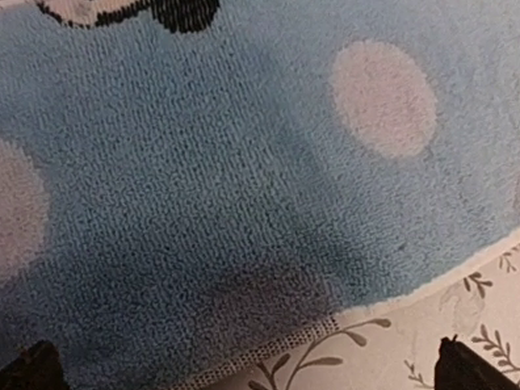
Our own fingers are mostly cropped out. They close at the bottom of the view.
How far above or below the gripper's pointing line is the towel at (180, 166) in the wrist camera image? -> 2.9 cm up in the wrist view.
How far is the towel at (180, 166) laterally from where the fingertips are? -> Close to 1.9 cm to the left.
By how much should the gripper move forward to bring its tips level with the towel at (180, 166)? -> Looks like 4.6 cm.
